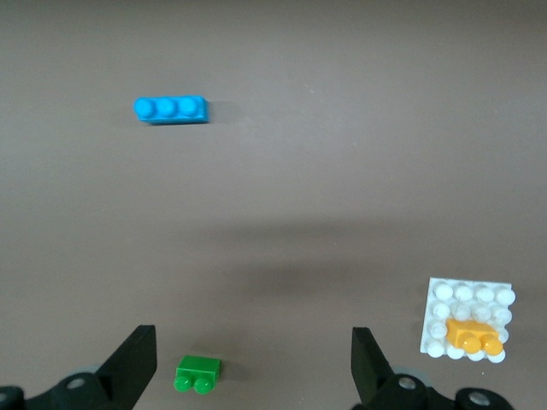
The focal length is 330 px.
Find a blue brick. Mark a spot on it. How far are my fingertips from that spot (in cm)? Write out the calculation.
Where the fingertips would meet: at (255, 333), depth ≈ 16.4 cm
Blue brick: at (186, 108), depth ≈ 46.1 cm
Forward = object depth − fingertip depth = 46.1 − 16.4 = 29.7 cm
Right of the fingertips ≈ -11.4 cm
Down from the fingertips ≈ -20.2 cm
Distance = √(forward² + right² + down²) = √(29.7² + (-11.4)² + (-20.2)²) = 37.7 cm
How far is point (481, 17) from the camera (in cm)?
47.2
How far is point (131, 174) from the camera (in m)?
0.52
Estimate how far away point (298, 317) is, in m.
0.54
